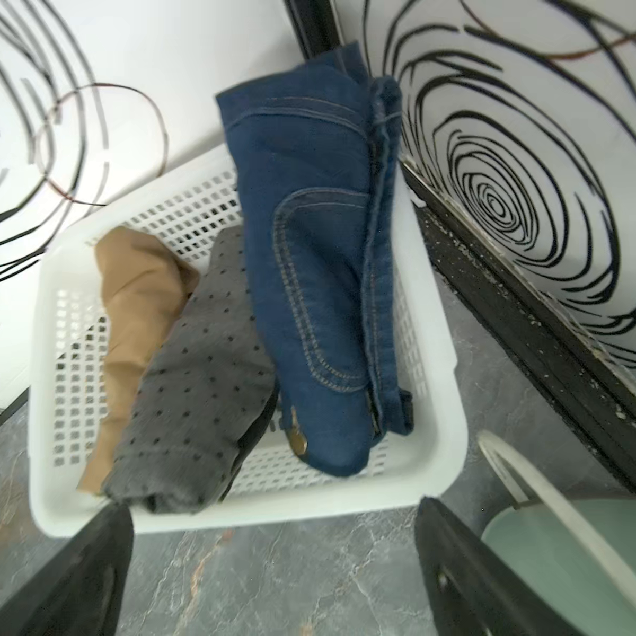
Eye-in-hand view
The lateral shift required before the jaws line up with the blue denim skirt at 313,248 is 2.3 centimetres to the right.
Compared with the jaws, the grey dotted skirt at 203,386 is off to the left.
The gripper's remaining advance to be level with the blue denim skirt at 313,248 is 15.4 centimetres.
For the arm to point straight at the blue denim skirt at 313,248, its up/down shift in the gripper's own frame is 2.5 centimetres up.
To reach the tan skirt at 140,308, the hand has to go left.
